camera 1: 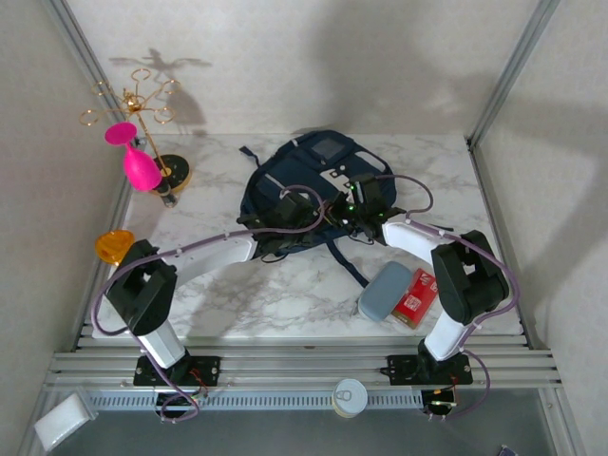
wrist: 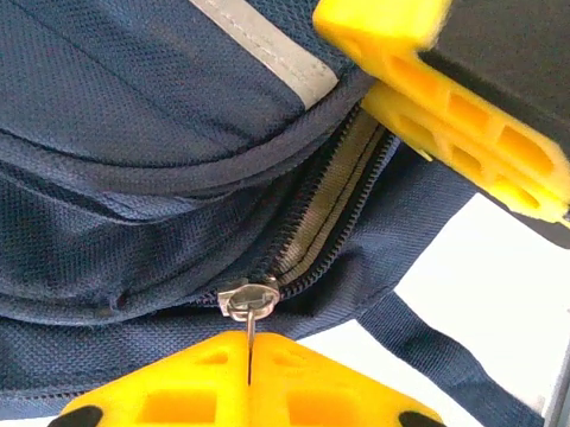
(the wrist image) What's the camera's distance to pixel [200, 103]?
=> Roughly 9.0 centimeters from the viewpoint.
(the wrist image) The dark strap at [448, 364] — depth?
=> It's 22.7 centimeters away.
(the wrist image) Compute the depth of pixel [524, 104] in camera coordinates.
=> Around 6.7 centimeters.
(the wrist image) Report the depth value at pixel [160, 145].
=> Estimated at 9.0 centimeters.
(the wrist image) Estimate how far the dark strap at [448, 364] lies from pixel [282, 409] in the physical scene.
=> roughly 18.5 centimeters
